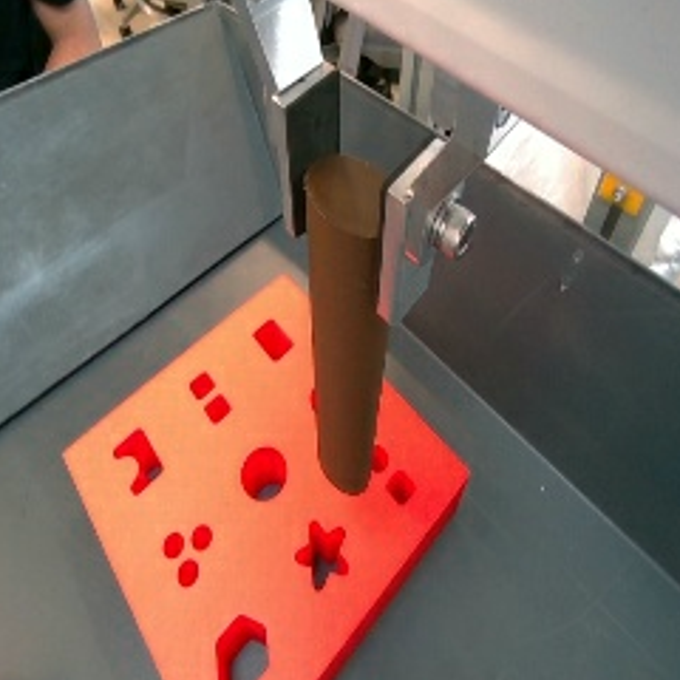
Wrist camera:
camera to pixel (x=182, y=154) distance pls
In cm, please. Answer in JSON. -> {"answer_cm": 50.6}
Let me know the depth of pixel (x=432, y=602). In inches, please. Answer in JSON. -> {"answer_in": 13.3}
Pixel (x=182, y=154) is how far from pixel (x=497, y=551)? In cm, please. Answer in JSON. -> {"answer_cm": 44.9}
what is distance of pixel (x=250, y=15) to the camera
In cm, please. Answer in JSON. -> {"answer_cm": 11.8}
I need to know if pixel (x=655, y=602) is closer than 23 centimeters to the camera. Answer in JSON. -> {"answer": false}
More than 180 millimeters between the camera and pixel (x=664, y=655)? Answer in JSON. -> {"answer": true}
